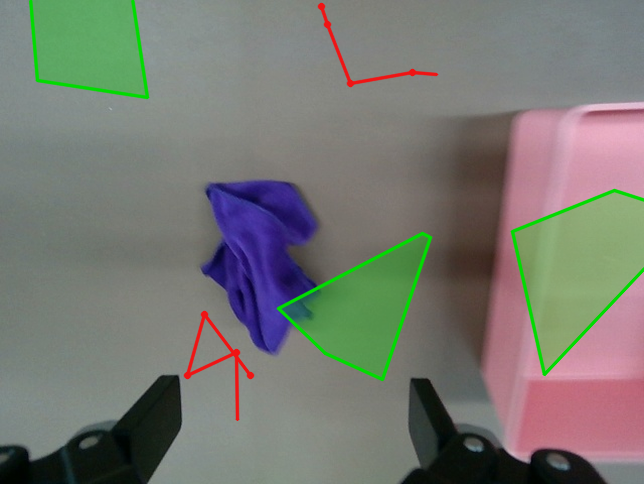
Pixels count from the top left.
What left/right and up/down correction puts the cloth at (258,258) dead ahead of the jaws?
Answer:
Left: 1.8 inches and up: 1.0 inches.
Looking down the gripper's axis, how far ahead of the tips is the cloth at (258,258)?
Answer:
7.3 inches.
